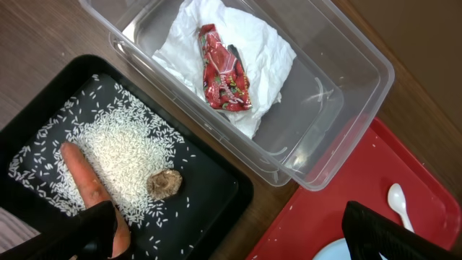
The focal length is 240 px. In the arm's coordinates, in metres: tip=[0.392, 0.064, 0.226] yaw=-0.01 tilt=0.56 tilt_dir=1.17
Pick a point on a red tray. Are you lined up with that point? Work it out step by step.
Red tray: pixel (382, 165)
Spot straight below the gripper: (190, 165)
Gap right in the image ≈ 0.322 m
Gap up in the image ≈ -0.005 m
Image right, in the arm's axes = (cos(yaw), sin(yaw)) = (cos(-0.01), sin(-0.01)) = (1.000, -0.010)
Image up, in the arm's axes = (-sin(yaw), cos(yaw)) = (0.010, 1.000)
Move = gap right * image right + gap up * image up = 0.322 * (1.000, -0.010) + (-0.005) * (0.010, 1.000) = (0.322, -0.008) m
Target = tip + move = (0.392, 0.064) + (0.322, -0.008) = (0.714, 0.056) m
Distance to move = sqrt(0.322^2 + (-0.008)^2) = 0.322 m
Lined up (within 0.02 m)? 0.322 >= 0.02, so no
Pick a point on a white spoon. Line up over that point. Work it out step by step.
White spoon: pixel (397, 199)
Spot straight below the gripper: (190, 165)
Gap right in the image ≈ 0.341 m
Gap up in the image ≈ -0.063 m
Image right, in the arm's axes = (cos(yaw), sin(yaw)) = (cos(-0.01), sin(-0.01)) = (1.000, -0.010)
Image up, in the arm's axes = (-sin(yaw), cos(yaw)) = (0.010, 1.000)
Move = gap right * image right + gap up * image up = 0.341 * (1.000, -0.010) + (-0.063) * (0.010, 1.000) = (0.340, -0.066) m
Target = tip + move = (0.392, 0.064) + (0.340, -0.066) = (0.732, -0.002) m
Distance to move = sqrt(0.340^2 + (-0.066)^2) = 0.346 m
Already lined up (within 0.02 m)? 0.346 >= 0.02, so no
